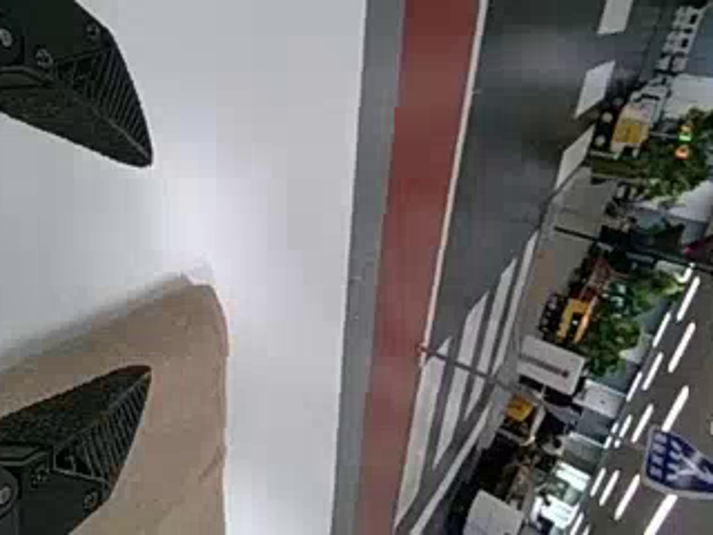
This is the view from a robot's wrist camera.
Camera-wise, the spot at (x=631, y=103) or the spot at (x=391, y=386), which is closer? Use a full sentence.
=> Weighing the spot at (x=631, y=103) against the spot at (x=391, y=386) for camera distance, the nearer is the spot at (x=391, y=386).
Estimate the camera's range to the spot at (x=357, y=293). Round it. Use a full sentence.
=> The photo places the spot at (x=357, y=293) at a depth of 8 ft.
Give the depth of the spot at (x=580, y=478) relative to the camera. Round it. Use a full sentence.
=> Looking through the camera, the spot at (x=580, y=478) is about 32 ft away.
